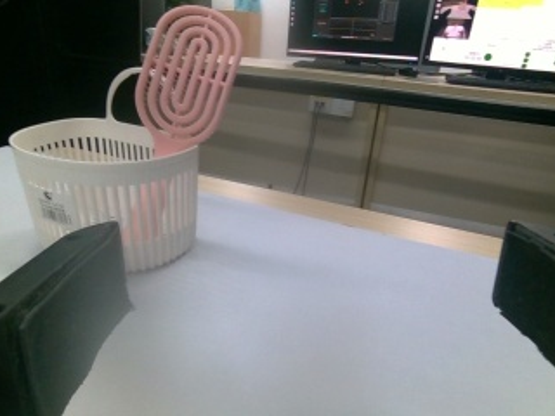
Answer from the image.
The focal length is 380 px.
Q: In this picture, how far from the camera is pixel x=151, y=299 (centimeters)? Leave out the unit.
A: 28.8
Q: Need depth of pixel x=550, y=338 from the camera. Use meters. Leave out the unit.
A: 0.074
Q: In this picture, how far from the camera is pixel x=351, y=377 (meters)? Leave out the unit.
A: 0.231
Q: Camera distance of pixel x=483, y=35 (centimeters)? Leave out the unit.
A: 146.8
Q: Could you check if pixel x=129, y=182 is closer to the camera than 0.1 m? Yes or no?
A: No
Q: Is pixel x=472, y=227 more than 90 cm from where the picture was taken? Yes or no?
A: Yes
